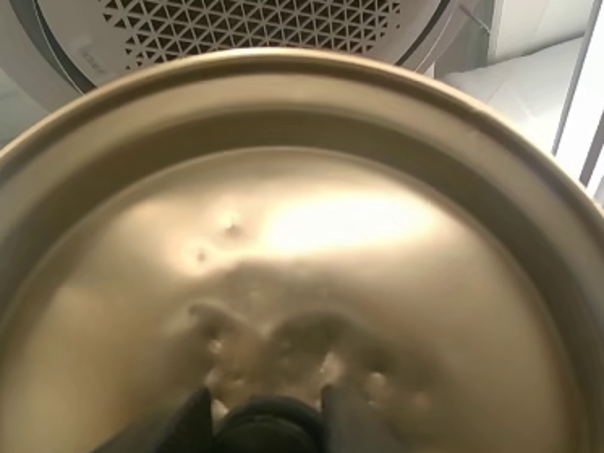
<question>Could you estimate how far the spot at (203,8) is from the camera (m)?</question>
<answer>1.20 m</answer>
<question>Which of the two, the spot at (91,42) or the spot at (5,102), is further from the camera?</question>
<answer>the spot at (5,102)</answer>
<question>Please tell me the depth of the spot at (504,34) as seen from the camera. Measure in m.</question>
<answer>2.67 m</answer>
